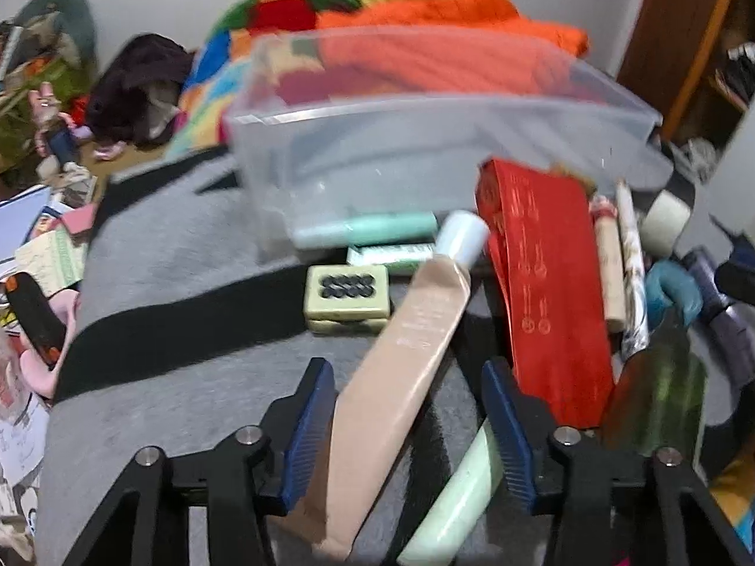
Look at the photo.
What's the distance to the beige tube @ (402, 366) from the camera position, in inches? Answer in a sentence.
In this image, the depth of the beige tube @ (402, 366) is roughly 4.9 in.

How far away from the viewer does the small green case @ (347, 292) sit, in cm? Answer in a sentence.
The estimated depth of the small green case @ (347, 292) from the camera is 14.6 cm.

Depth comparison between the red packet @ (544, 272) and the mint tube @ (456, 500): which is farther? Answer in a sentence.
Of the red packet @ (544, 272) and the mint tube @ (456, 500), the more remote from the camera is the red packet.

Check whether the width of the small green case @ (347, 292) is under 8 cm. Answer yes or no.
Yes.

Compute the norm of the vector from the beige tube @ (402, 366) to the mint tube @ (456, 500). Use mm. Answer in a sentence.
Taking depth into account, the beige tube @ (402, 366) and the mint tube @ (456, 500) are 51 mm apart.

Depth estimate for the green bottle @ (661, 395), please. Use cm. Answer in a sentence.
In this image, the depth of the green bottle @ (661, 395) is roughly 9.6 cm.

